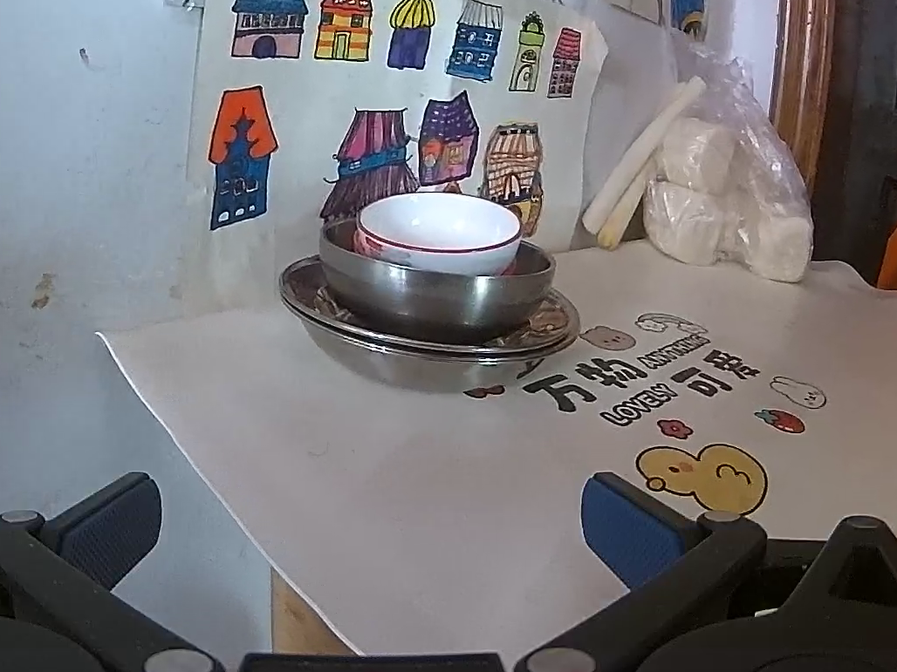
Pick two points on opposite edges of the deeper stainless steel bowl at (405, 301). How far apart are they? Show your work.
Physical size ≈ 11.0 cm
Edges: (324, 273), (541, 298)
Apparent size = sqrt((541 - 324)^2 + (298 - 273)^2) = 218 px
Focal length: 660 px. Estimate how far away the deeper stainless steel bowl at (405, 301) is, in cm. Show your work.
Depth = focal length * physical size / apparent size = 660 * 11.0 / 218 = 33.3 cm
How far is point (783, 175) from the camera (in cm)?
54.5
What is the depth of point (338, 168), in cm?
41.0
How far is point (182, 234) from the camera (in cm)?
35.9
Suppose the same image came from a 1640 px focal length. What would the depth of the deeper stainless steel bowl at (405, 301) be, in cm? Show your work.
Depth = focal length * physical size / apparent size = 1640 * 11.0 / 218 = 82.8 cm
